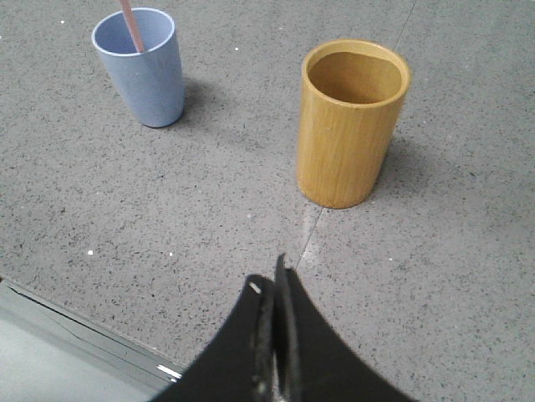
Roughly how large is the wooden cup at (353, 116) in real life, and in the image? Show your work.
Actual size ≈ 14.7 cm
Opposite edges: (349, 206), (357, 40)
Size in the image = √((357 - 349)² + (206 - 40)²) = 166 px
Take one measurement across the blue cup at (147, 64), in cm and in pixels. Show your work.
Actual size ≈ 7.1 cm
Opposite edges: (113, 82), (178, 50)
Size in the image = √((178 - 113)² + (82 - 50)²) = 72 px
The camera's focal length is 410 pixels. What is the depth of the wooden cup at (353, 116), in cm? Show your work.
Depth = focal length · actual size / size in the image = 410 · 14.7 / 166 = 36.3 cm
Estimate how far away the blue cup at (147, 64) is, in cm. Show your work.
Depth = focal length · actual size / size in the image = 410 · 7.1 / 72 = 40.4 cm
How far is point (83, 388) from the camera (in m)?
1.050
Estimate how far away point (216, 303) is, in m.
0.345
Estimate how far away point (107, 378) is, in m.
1.062
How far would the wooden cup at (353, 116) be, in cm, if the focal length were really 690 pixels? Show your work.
Depth = focal length · actual size / size in the image = 690 · 14.7 / 166 = 61.1 cm
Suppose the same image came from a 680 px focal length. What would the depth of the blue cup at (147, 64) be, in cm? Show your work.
Depth = focal length · actual size / size in the image = 680 · 7.1 / 72 = 67.1 cm
